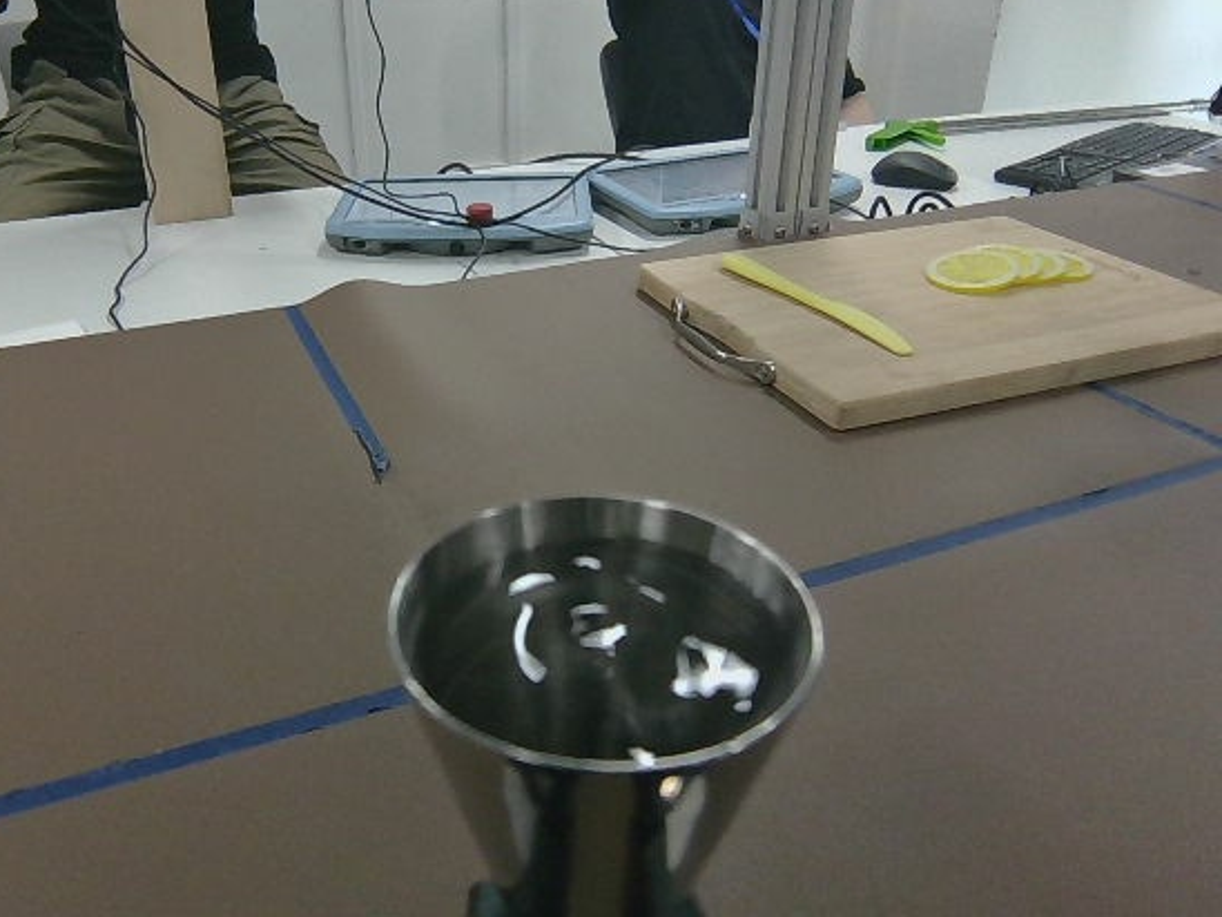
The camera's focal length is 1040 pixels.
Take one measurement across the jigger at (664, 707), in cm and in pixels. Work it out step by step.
Real size ≈ 6.5 cm
Endpoints: (420, 707), (797, 707)
Apparent size = 797 - 420 = 377 px
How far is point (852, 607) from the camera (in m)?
0.416
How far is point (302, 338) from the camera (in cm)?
67.1
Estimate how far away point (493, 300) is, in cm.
72.7
